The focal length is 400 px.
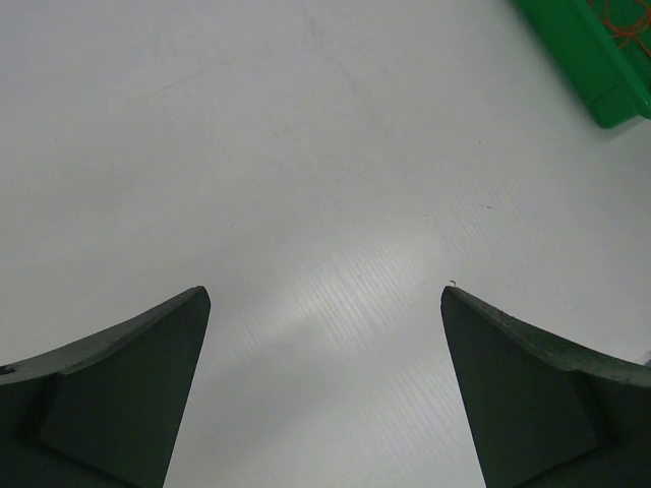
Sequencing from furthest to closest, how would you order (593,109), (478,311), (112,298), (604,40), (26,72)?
(593,109) > (604,40) > (26,72) > (112,298) > (478,311)

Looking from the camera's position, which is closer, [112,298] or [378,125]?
[112,298]

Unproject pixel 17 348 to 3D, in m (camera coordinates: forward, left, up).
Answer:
(0.302, 0.237, -0.075)

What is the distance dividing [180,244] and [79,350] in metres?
0.259

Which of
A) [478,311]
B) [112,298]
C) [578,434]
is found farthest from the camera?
[112,298]

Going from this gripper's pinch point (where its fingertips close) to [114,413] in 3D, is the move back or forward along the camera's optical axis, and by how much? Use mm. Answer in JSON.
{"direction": "back", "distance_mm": 64}

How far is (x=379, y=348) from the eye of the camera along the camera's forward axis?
34.4 cm

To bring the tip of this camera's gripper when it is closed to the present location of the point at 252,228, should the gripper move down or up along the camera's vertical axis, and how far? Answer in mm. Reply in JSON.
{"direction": "up", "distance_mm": 36}

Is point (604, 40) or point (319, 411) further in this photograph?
point (604, 40)

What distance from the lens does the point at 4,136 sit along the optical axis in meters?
0.330

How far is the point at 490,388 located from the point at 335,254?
0.829 ft

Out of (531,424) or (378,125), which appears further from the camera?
(378,125)

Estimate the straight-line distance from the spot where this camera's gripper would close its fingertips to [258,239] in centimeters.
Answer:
20.7

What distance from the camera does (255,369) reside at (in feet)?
1.068

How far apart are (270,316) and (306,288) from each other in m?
0.039

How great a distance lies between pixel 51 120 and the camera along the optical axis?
33.9 cm

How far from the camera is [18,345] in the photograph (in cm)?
30.2

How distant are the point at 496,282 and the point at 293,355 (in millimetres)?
200

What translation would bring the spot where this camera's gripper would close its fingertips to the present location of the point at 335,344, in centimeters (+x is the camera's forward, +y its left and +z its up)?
(19.0, -0.8, -6.3)

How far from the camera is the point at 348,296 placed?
0.349 metres

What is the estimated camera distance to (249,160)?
0.358 m

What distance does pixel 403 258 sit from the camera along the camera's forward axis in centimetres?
36.3

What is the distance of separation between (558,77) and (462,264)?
0.244m

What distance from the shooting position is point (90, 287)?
12.51 inches

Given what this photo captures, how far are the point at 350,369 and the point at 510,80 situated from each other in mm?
340

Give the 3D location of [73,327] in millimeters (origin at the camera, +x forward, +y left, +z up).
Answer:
(310, 200, -61)

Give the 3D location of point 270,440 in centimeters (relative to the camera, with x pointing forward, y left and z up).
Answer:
(31.7, 4.6, -15.2)
